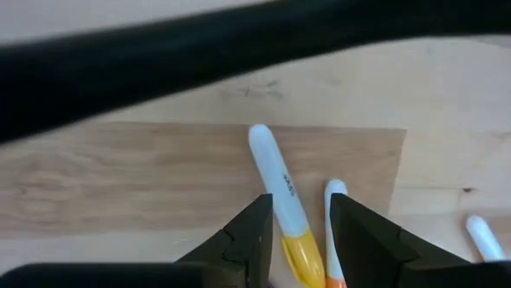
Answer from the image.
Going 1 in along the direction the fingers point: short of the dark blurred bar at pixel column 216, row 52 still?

No.

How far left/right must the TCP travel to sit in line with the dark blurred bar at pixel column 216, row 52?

Left by 3 cm.

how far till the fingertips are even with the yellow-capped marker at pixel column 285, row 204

1 cm.

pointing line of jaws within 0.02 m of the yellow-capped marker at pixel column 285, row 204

Yes.

